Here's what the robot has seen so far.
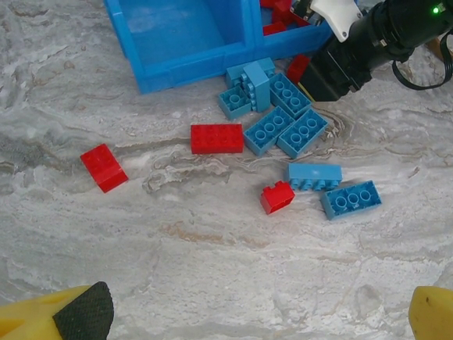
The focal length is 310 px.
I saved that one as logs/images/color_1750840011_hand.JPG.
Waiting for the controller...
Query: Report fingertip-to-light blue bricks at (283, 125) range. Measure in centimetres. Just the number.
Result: 32.9
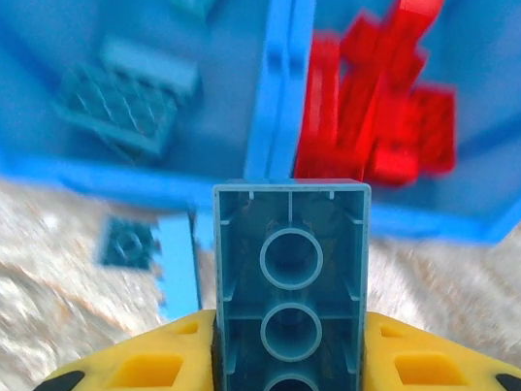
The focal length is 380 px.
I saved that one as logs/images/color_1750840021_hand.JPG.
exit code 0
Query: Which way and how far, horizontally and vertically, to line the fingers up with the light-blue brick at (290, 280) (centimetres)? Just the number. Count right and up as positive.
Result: 0.0, 2.1
